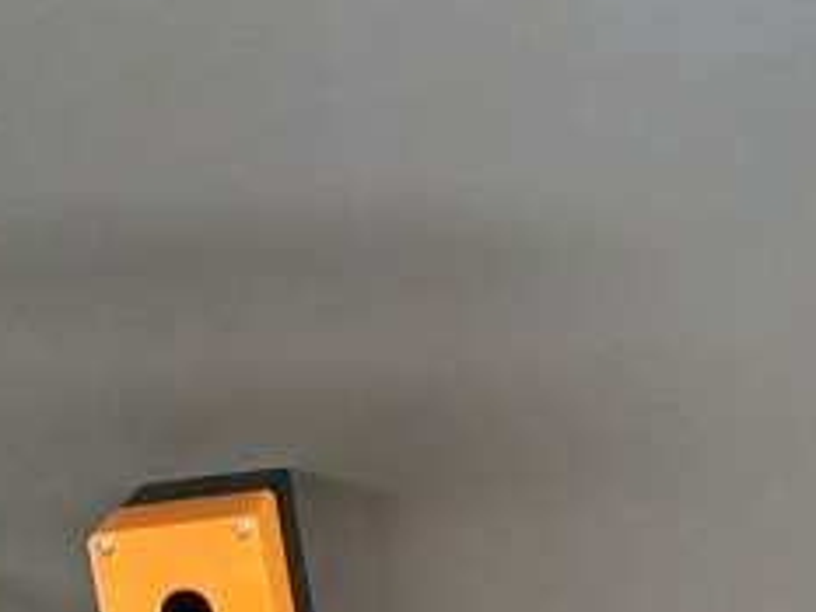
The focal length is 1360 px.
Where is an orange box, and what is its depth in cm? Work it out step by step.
Position in the image: (197, 564)
Edge pixels: (101, 607), (305, 574)
Apparent size = sqrt((305 - 101)^2 + (607 - 574)^2) = 207 px
True size ≈ 8.5 cm
Depth = focal length * true size / apparent size = 1360 * 8.5 / 207 = 55.8 cm
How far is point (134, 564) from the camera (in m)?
0.557
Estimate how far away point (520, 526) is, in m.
0.617
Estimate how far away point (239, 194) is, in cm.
60.2
